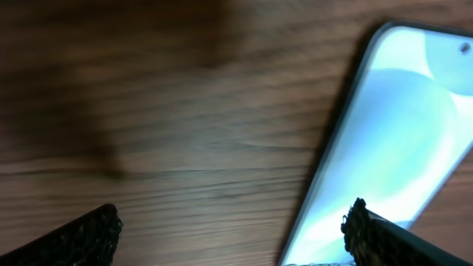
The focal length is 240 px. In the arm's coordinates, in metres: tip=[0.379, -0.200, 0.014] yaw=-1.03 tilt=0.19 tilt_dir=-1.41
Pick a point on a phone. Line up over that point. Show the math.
Phone: at (400, 144)
Going straight down, the gripper lands at: (227, 183)
Error right in the picture ≈ 0.079 m
Error up in the picture ≈ 0.018 m
Picture right, in the arm's axes = (cos(yaw), sin(yaw)) = (cos(-1.03), sin(-1.03)) = (0.515, -0.857)
Picture up, in the arm's axes = (-sin(yaw), cos(yaw)) = (0.857, 0.515)
Move = error right × picture right + error up × picture up = 0.079 × (0.515, -0.857) + 0.018 × (0.857, 0.515) = (0.056, -0.058) m
Goal = tip + move = (0.379, -0.200) + (0.056, -0.058) = (0.435, -0.258) m
Length of the move = √(0.056² + (-0.058)²) = 0.081 m
Already lined up (within 0.02 m)? 0.081 ≥ 0.02, so no
